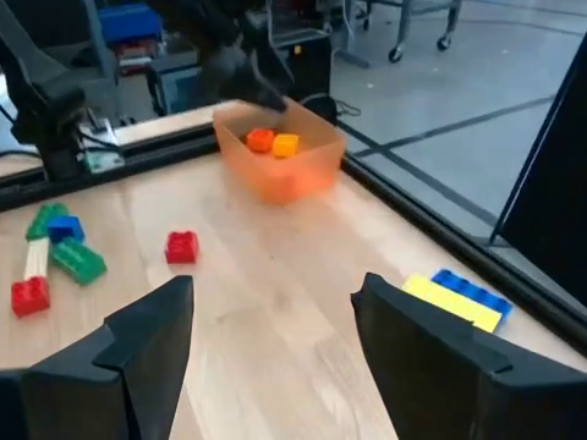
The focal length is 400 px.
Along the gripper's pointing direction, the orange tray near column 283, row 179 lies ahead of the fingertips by 15 inches.
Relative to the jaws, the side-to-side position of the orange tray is 2 inches right.
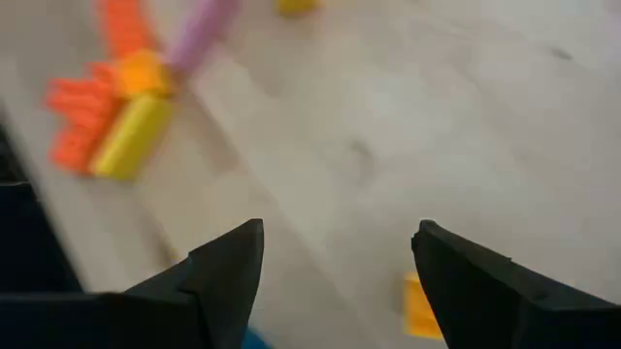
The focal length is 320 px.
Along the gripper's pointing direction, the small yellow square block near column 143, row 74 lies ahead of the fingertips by 6 inches.
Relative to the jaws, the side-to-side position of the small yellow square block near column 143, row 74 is 6 inches left.
